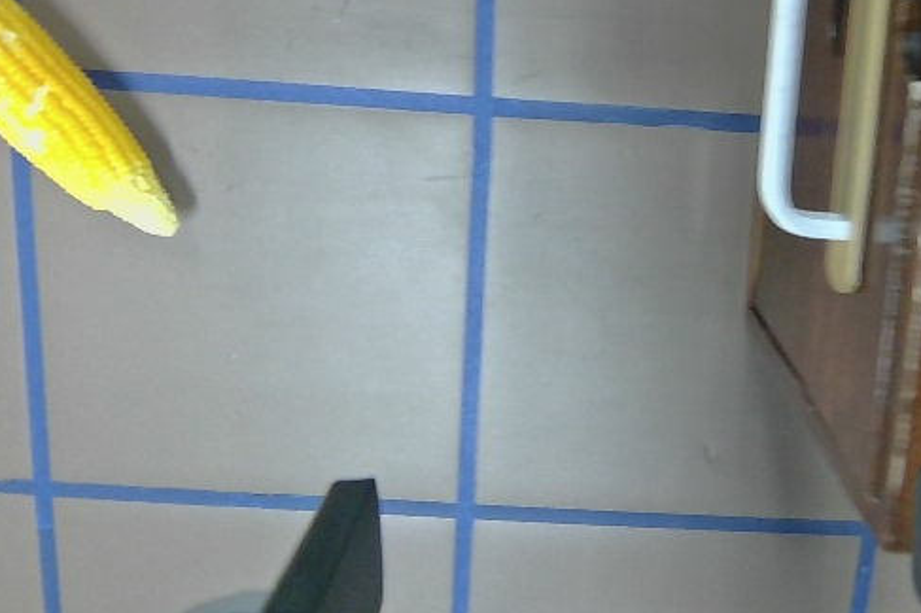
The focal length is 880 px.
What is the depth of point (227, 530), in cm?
51.1
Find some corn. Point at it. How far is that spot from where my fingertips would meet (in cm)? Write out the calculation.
Where the fingertips would meet: at (640, 494), depth: about 16.0 cm
Corn: at (23, 86), depth: about 41.4 cm
Forward = object depth - fingertip depth = 41.4 - 16.0 = 25.4 cm
Right of the fingertips: about -27.2 cm
Down from the fingertips: about -10.2 cm
Total distance = sqrt(forward^2 + right^2 + down^2) = sqrt(25.4^2 + (-27.2)^2 + (-10.2)^2) = 38.6 cm
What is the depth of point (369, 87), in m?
0.461
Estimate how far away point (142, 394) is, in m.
0.492
